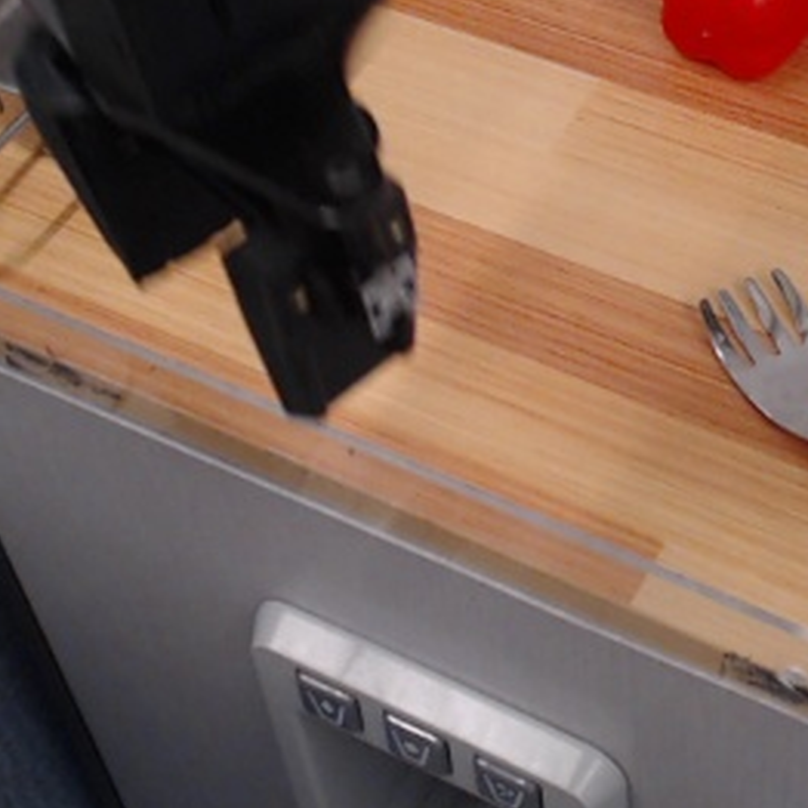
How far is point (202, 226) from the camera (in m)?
0.368
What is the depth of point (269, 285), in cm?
29.3
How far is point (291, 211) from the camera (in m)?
0.296
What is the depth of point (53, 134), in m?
0.339
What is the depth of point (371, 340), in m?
0.331
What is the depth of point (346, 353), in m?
0.328
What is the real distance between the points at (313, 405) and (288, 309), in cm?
3.1
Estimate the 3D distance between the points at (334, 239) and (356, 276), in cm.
0.7
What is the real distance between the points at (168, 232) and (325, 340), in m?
0.069
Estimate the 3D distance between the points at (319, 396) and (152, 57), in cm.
6.9
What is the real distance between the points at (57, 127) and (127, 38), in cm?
5.9
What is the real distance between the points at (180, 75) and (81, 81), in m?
0.050
